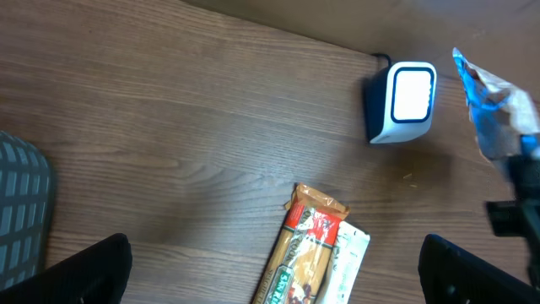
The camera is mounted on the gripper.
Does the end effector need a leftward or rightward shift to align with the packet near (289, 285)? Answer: Right
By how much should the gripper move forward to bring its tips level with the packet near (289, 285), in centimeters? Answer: 20.0 cm
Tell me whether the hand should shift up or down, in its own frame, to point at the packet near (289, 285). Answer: Down
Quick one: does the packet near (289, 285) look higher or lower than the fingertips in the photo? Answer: Lower
